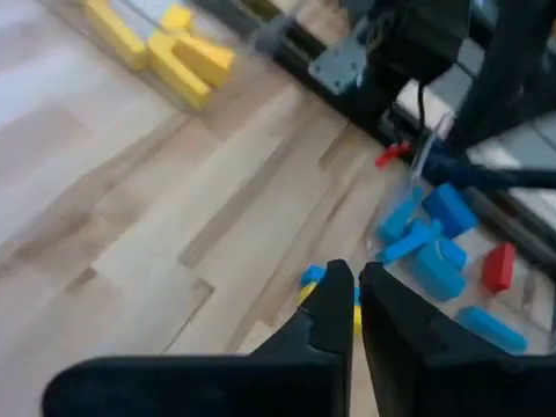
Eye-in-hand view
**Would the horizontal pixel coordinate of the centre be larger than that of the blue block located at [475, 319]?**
no

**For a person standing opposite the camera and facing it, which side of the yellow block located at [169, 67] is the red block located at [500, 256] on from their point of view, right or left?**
left

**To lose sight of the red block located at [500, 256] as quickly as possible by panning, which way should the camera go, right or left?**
left

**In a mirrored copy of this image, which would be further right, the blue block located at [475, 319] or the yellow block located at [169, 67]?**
the yellow block

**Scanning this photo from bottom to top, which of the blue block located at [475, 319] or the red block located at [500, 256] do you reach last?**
the red block

